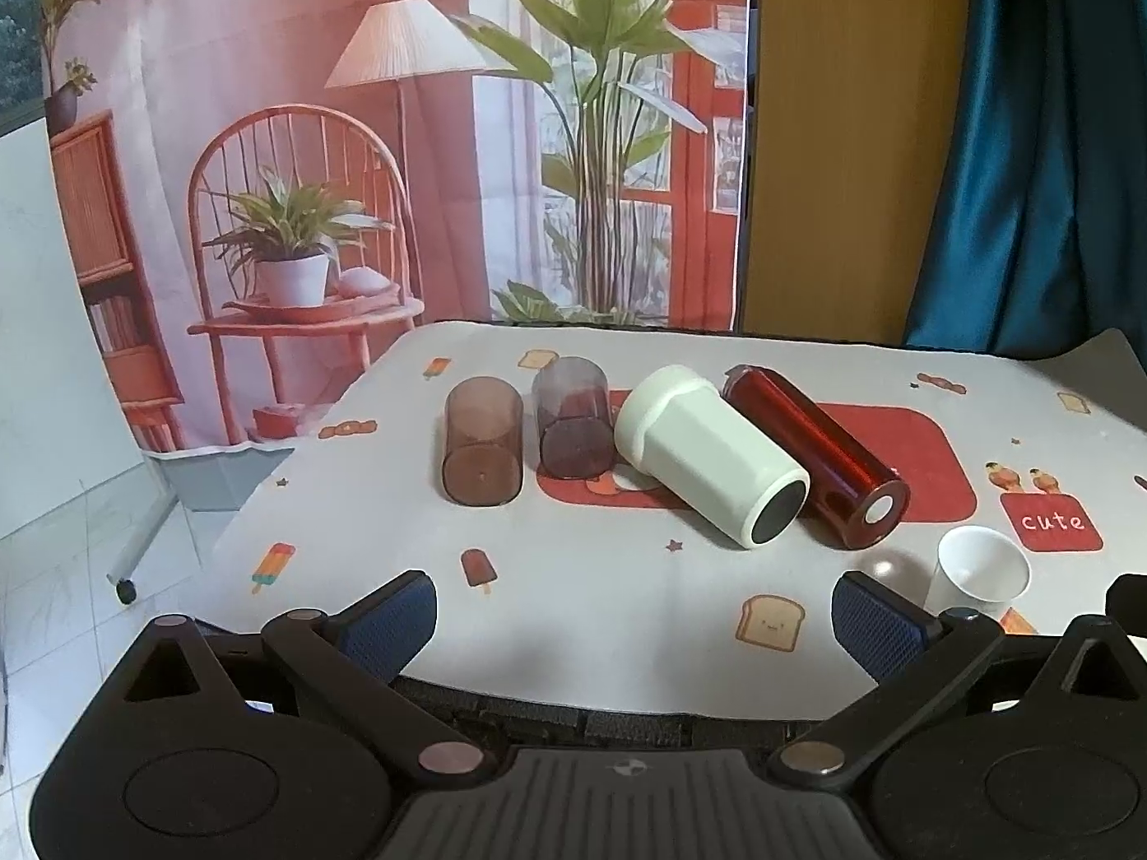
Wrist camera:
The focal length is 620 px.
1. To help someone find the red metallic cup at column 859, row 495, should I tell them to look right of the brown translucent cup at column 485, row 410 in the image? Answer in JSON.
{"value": "yes"}
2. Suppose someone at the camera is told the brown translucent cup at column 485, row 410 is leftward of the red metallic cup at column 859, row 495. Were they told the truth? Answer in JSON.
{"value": "yes"}
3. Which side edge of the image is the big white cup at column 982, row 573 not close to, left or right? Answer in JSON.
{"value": "left"}
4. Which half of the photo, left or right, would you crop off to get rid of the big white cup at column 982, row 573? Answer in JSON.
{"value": "right"}
